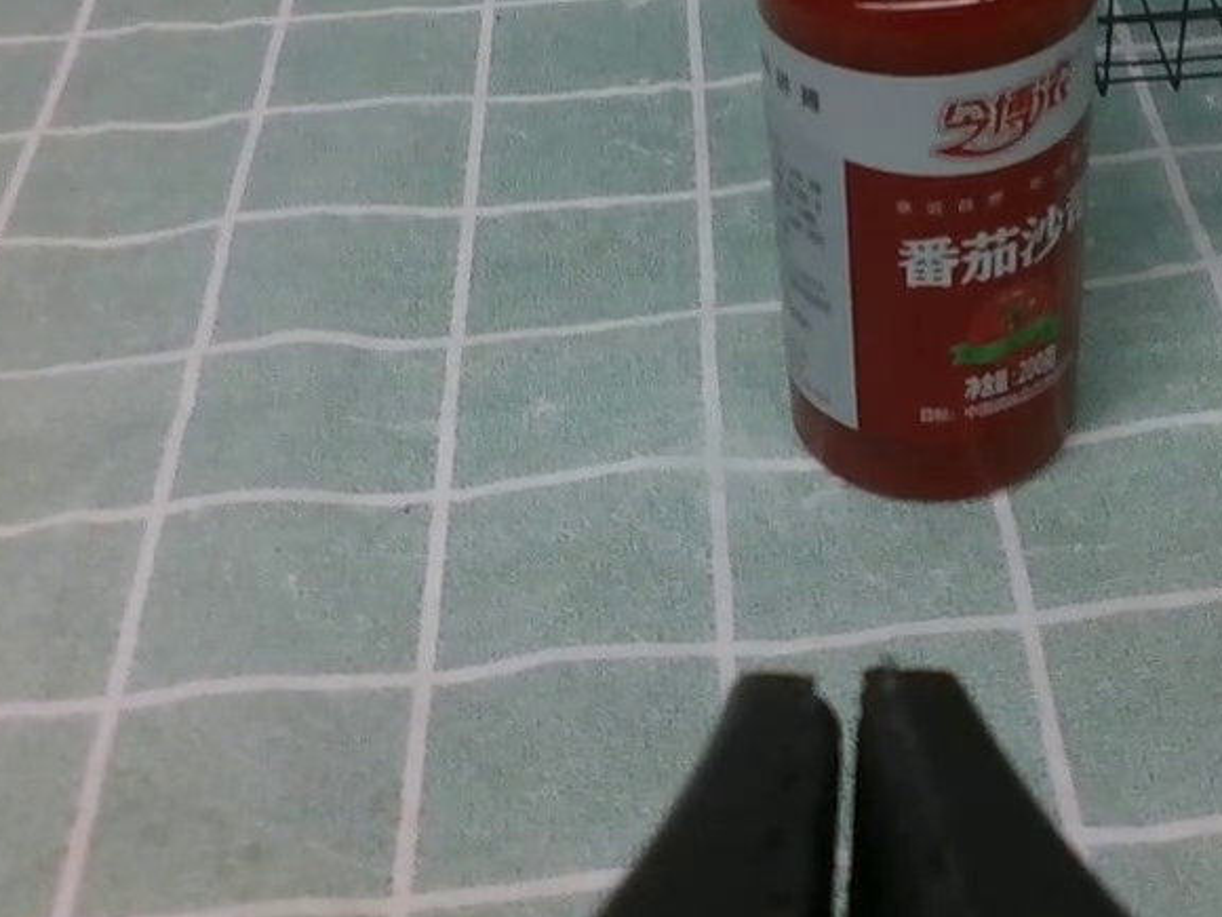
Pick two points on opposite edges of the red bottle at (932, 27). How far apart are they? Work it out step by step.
Actual size ≈ 4.6 cm
Edges: (765, 27), (1092, 27)
Size in pixels = 1092 − 765 = 327 px
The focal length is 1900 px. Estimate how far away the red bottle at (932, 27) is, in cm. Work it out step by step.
Depth = focal length × actual size / size in pixels = 1900 × 4.6 / 327 = 26.7 cm
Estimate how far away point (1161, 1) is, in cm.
42.7
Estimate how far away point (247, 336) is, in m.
0.357
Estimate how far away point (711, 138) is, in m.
0.398
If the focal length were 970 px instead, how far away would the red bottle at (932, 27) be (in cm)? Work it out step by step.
Depth = focal length × actual size / size in pixels = 970 × 4.6 / 327 = 13.6 cm
